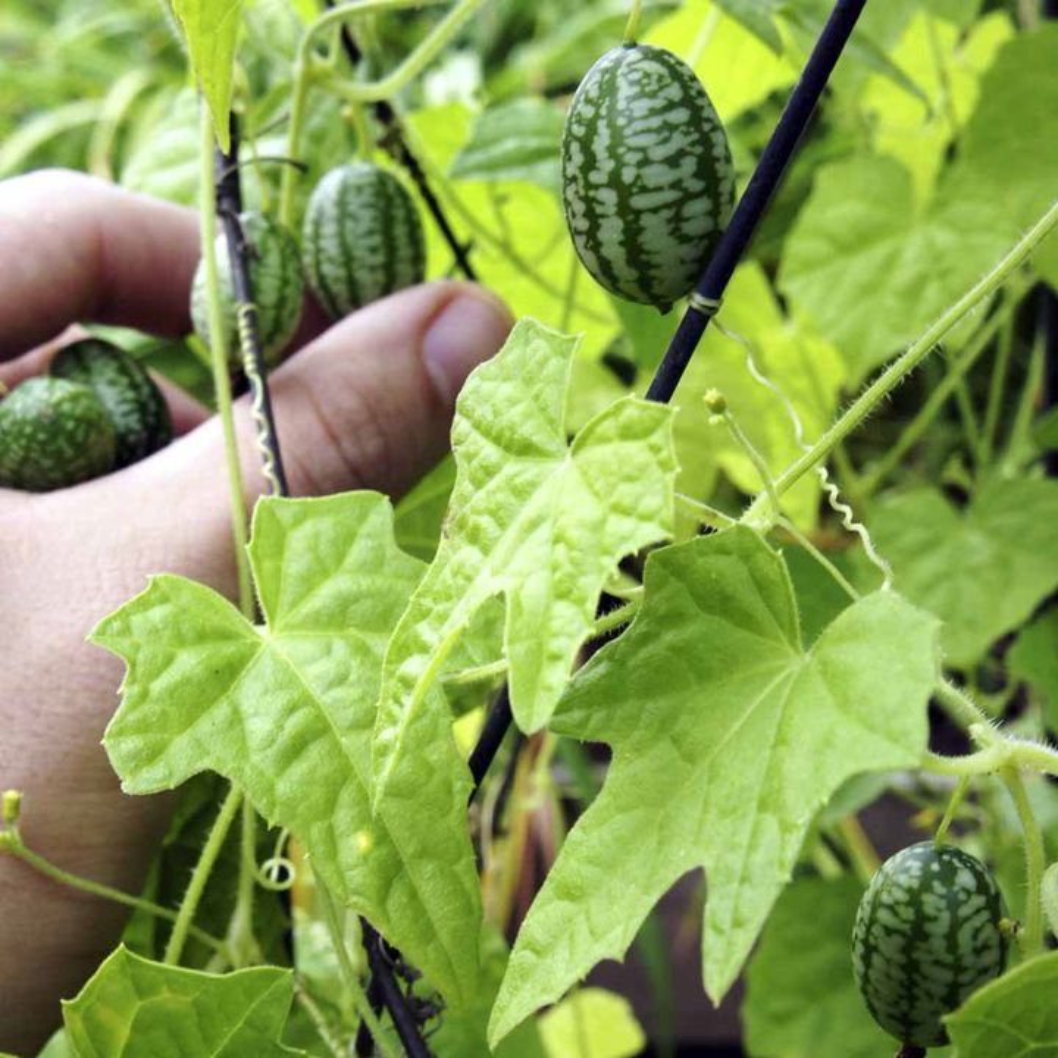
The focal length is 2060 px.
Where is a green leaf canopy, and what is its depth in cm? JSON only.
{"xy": [716, 757], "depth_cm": 24.1}
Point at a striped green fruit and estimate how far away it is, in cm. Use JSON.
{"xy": [644, 174], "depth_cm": 24.7}
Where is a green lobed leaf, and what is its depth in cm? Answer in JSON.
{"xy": [304, 717], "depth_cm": 26.5}
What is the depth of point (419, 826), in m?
0.257
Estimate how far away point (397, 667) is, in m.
0.238
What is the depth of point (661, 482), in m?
0.228
